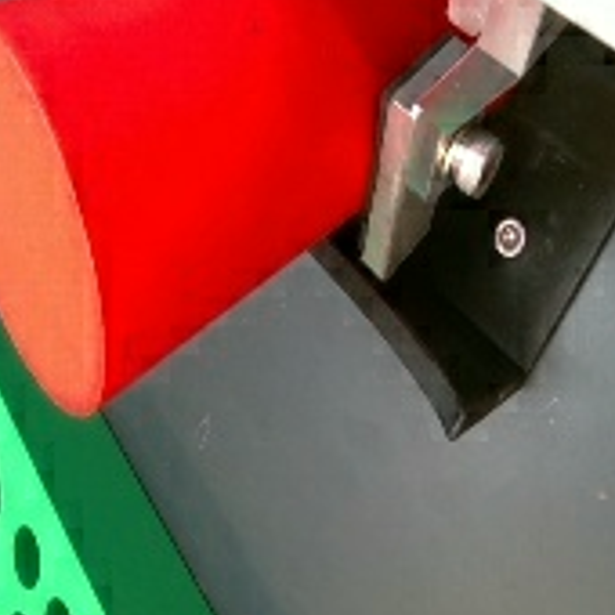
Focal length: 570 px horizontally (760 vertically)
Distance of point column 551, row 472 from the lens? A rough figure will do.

19 centimetres

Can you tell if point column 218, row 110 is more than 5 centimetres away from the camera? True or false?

true

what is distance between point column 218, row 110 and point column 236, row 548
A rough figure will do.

19 centimetres

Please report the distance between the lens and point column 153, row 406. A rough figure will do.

28 centimetres

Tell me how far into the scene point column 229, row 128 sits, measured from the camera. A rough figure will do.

10 centimetres

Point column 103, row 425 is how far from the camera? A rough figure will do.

30 centimetres

